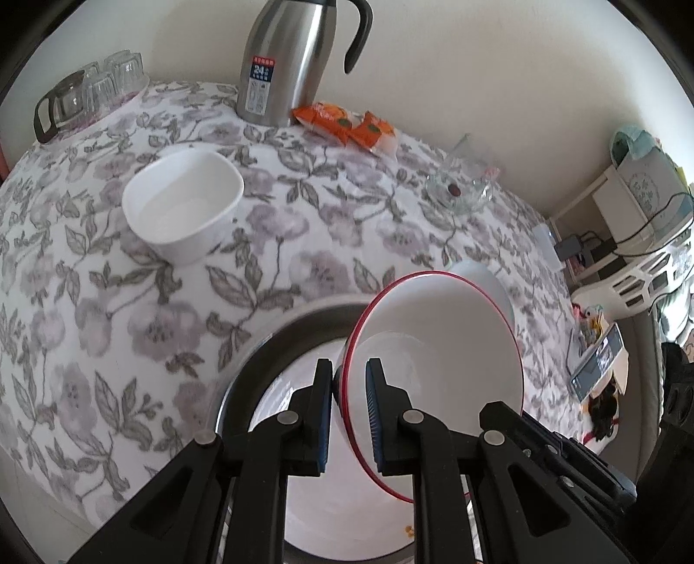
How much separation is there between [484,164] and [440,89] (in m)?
0.230

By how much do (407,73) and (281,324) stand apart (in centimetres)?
49.4

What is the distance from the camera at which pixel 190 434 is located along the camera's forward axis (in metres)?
0.172

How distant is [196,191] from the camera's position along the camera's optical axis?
0.802 ft

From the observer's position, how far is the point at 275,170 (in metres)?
0.300

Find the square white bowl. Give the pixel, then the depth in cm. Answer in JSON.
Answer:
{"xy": [184, 208], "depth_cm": 23.9}

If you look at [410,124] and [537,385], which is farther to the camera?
[410,124]

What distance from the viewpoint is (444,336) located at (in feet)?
0.519

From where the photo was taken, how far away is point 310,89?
0.306 meters

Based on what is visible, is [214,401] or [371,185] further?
[371,185]

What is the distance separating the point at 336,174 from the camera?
1.077ft

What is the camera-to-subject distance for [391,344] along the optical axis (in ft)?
0.535

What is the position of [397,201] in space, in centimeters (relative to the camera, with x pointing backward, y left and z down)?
(-35.0, -7.2, -13.6)

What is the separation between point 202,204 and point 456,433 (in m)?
0.298

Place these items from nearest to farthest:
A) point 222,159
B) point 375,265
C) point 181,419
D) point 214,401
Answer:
point 214,401 → point 181,419 → point 222,159 → point 375,265

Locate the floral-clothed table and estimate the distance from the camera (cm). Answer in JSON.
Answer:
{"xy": [130, 313], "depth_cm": 18.7}

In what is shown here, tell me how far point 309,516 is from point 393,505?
0.073 m

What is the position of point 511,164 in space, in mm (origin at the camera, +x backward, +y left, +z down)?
(-485, -394, -319)

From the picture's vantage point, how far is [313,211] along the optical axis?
29.5 centimetres

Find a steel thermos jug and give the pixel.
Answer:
[291, 57]
